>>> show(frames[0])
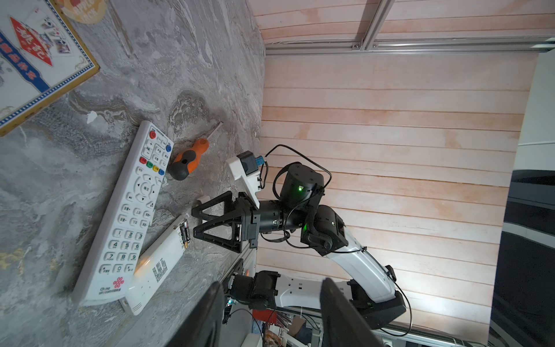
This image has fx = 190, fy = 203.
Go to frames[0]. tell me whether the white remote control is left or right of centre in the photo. left
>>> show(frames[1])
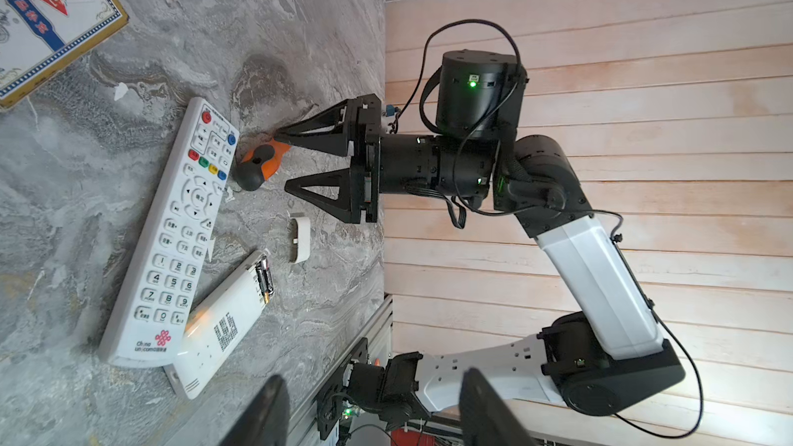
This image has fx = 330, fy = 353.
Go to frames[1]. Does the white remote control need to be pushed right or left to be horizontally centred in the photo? right
